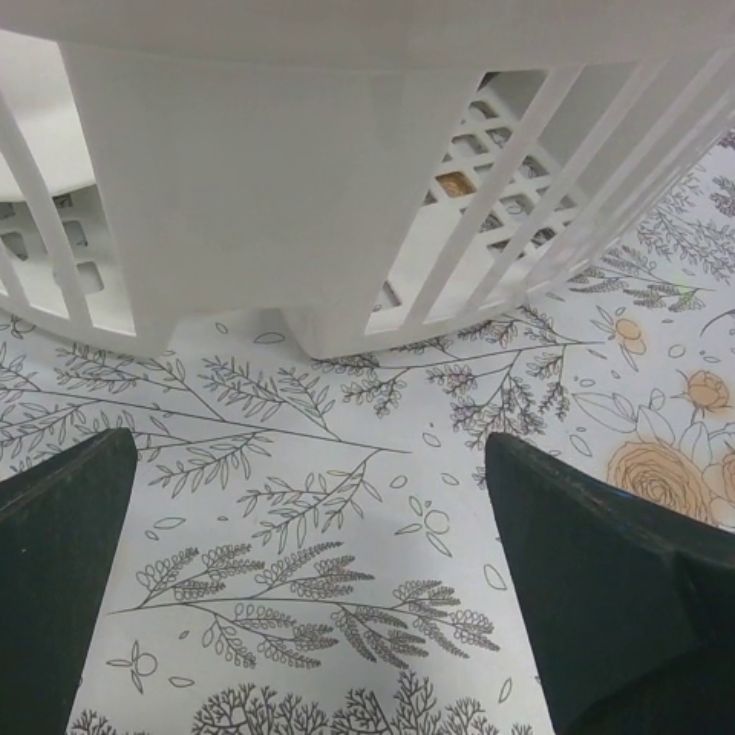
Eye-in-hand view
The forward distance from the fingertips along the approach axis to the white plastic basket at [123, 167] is 3.0 centimetres.
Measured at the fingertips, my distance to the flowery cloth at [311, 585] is 5.5 centimetres.
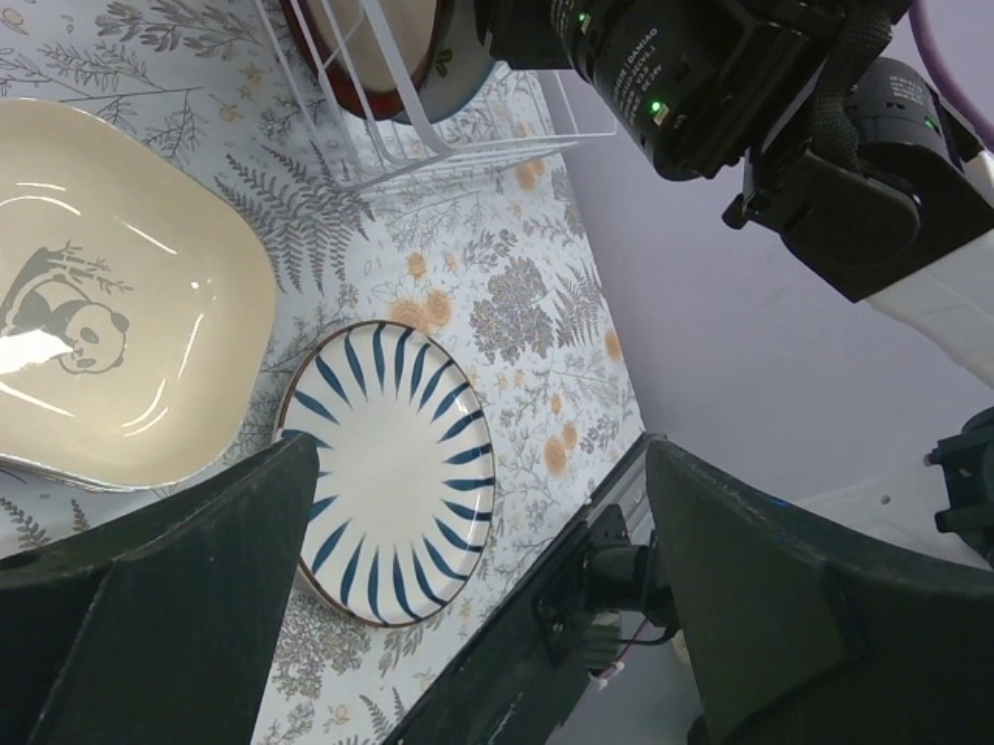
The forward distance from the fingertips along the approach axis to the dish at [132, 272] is 13.9 centimetres.
